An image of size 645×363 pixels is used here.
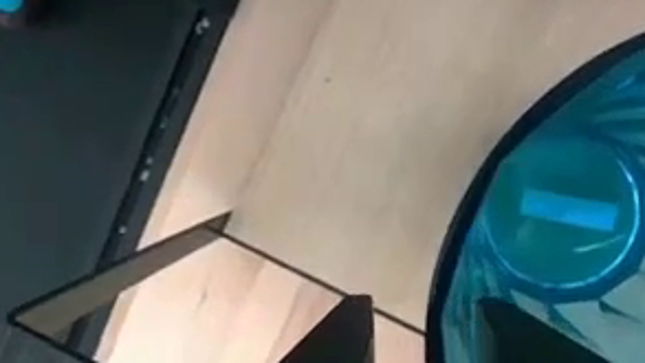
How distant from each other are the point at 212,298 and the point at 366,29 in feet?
0.449

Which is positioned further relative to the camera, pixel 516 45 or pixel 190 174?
pixel 190 174

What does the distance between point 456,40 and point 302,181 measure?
2.89 inches

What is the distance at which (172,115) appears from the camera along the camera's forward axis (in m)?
0.309

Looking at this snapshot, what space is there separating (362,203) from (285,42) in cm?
8.4

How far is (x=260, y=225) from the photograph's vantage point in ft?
0.858

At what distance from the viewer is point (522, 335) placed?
0.292ft

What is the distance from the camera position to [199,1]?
11.88 inches

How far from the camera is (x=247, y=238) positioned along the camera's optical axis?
26.3cm

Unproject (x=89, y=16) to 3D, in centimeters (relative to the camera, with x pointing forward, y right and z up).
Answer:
(117.9, -36.9, 26.2)

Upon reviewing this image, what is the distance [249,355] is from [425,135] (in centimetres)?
13.1

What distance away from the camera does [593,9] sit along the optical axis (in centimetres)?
24.2

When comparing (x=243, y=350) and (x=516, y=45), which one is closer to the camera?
(x=516, y=45)

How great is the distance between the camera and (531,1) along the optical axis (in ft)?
0.804

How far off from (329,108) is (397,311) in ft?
0.251

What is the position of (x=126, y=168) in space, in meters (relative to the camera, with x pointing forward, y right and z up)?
(0.314, -0.083, 0.005)

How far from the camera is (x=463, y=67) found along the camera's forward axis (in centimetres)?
24.9

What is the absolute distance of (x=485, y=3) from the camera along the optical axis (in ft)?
0.811

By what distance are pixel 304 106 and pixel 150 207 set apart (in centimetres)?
9.7

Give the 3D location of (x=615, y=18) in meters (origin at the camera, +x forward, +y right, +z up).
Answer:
(0.242, 0.101, 0.056)

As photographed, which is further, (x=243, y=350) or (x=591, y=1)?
(x=243, y=350)
